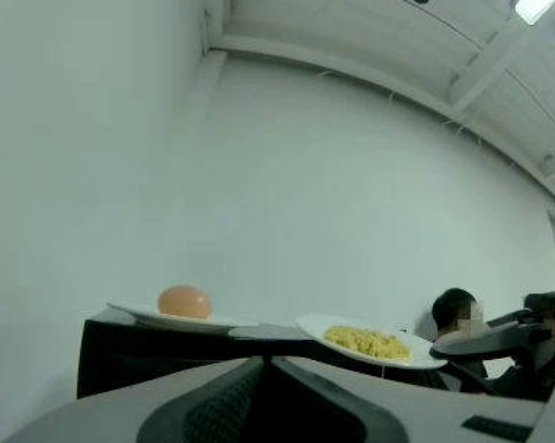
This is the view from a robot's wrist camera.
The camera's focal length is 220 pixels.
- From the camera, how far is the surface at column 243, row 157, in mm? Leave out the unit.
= 1154
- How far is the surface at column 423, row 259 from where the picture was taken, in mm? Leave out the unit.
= 1168
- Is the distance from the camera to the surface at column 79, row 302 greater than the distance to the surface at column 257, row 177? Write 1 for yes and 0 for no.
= 0
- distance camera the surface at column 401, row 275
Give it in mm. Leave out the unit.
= 1103
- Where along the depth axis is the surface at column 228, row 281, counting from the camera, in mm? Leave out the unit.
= 917
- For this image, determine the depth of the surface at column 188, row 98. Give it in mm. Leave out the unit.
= 1173
